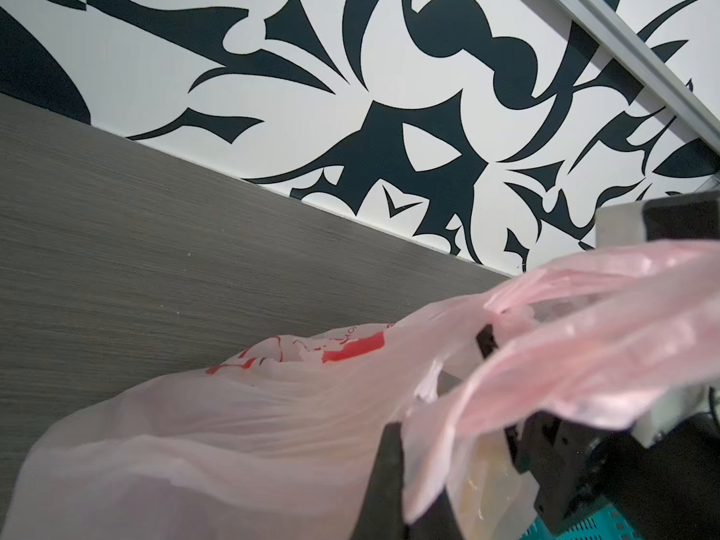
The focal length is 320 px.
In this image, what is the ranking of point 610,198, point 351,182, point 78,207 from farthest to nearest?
point 610,198, point 351,182, point 78,207

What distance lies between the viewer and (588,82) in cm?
46.4

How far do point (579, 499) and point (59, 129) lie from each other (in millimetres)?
584

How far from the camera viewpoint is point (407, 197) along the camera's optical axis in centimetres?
58.5

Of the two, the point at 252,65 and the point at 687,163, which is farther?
the point at 687,163

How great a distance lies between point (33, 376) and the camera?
26.9cm

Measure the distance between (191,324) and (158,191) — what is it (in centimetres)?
18.3

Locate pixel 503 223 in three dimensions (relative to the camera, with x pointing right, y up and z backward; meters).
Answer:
(0.303, 0.092, -0.641)

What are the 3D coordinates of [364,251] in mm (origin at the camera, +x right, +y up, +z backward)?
(12, 29, -528)

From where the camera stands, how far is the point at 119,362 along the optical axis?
295 mm

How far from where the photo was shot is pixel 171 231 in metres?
0.398

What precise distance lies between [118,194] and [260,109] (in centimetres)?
20.2

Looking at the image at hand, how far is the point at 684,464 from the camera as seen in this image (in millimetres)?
112

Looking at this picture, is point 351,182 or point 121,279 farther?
point 351,182

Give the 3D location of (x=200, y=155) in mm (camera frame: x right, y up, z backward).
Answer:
(-233, 160, -513)

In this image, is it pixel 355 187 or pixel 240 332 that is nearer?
pixel 240 332

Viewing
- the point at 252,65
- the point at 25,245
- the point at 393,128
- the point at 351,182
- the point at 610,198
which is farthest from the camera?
the point at 610,198

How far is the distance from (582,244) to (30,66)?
0.964m

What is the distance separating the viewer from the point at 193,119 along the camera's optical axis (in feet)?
1.579

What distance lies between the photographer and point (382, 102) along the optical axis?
1.569 ft

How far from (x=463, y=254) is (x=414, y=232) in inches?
5.30

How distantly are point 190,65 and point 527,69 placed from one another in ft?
1.541

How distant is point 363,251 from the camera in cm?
52.4
